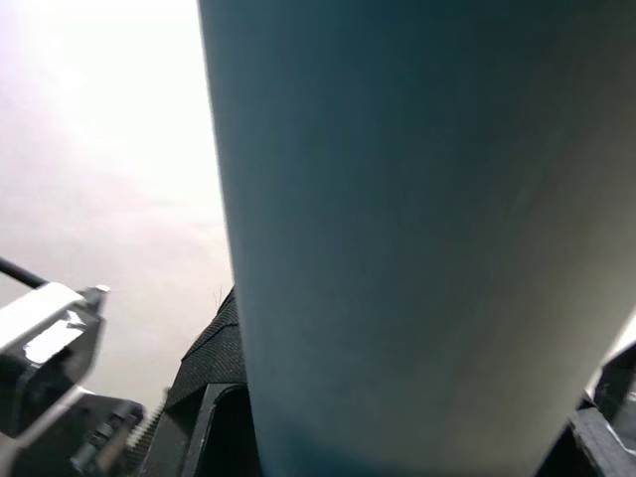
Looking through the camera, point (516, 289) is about 4.8 centimeters away.
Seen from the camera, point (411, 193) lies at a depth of 4.4 centimeters.
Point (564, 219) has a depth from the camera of 4.5 centimeters.
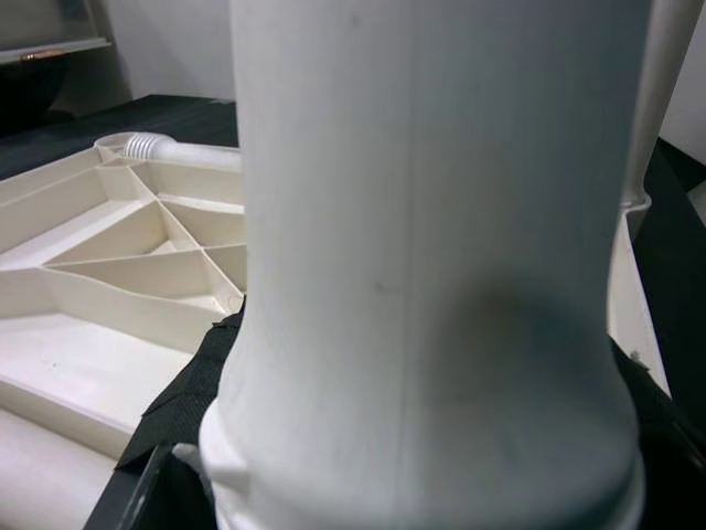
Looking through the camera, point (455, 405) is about 5.7 centimeters away.
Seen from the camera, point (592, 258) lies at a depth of 6.1 centimeters.
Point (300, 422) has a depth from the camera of 6.0 centimeters.
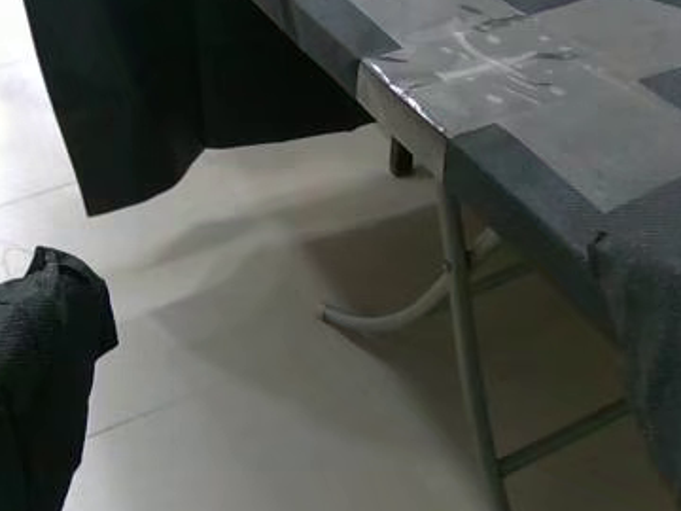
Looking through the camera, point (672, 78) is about 25.9 centimeters away.
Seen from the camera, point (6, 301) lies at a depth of 8.7 centimeters.
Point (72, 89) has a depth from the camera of 90.6 centimeters.
